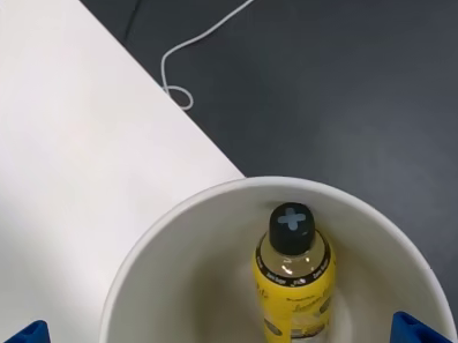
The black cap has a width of 2.9 cm.
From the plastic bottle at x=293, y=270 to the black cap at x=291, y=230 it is 3.7 cm.
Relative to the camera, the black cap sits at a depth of 28.6 cm.
